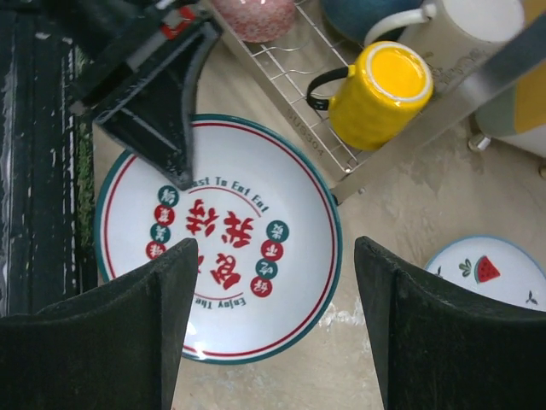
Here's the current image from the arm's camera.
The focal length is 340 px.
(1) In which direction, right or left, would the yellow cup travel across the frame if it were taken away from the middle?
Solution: Right
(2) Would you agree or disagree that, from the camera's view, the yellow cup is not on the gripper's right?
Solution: Disagree
